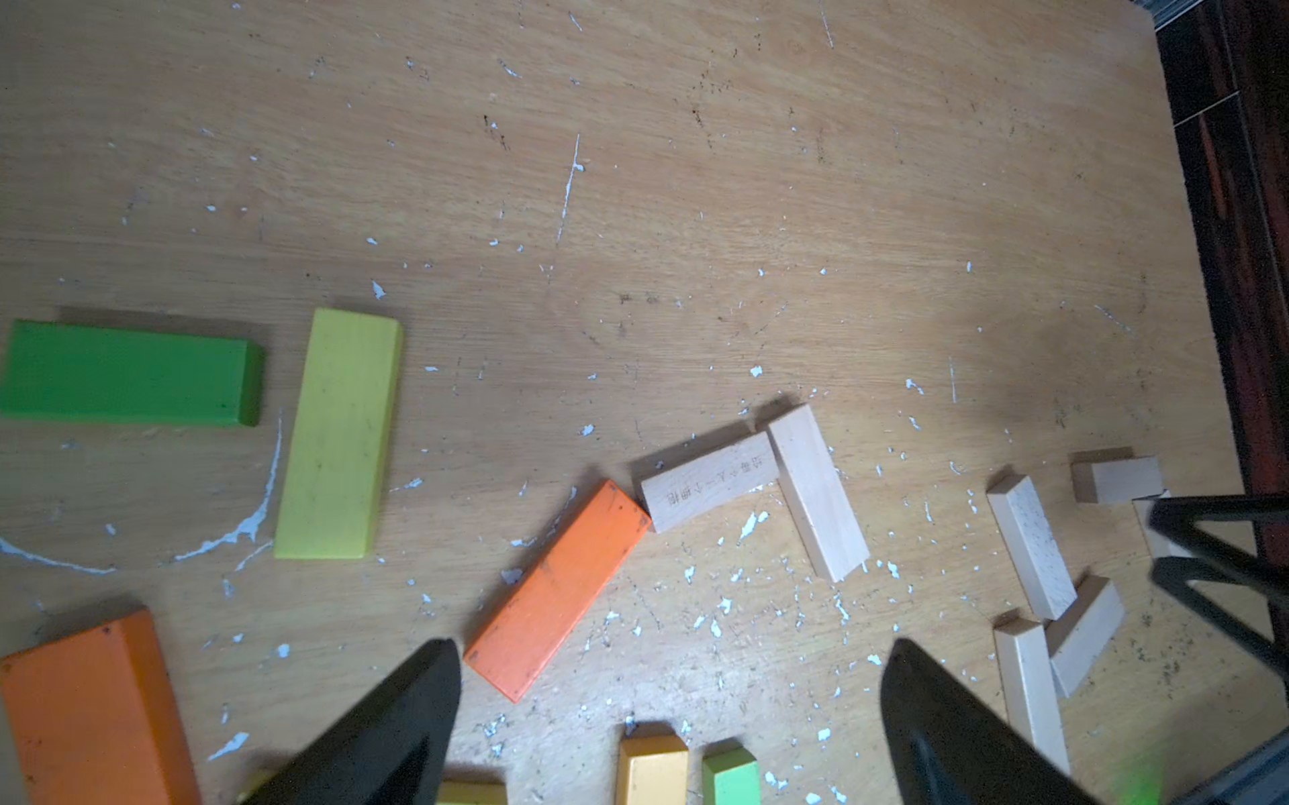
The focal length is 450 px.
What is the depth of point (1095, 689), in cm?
33.5
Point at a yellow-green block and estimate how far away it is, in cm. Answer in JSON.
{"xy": [333, 484], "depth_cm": 17.1}
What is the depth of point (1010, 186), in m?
0.37
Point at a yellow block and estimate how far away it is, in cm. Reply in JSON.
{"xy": [651, 761], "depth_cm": 19.9}
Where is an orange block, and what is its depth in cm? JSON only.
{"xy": [521, 638], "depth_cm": 18.7}
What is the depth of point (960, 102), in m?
0.36
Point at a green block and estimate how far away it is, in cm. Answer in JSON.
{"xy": [195, 373], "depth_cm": 16.0}
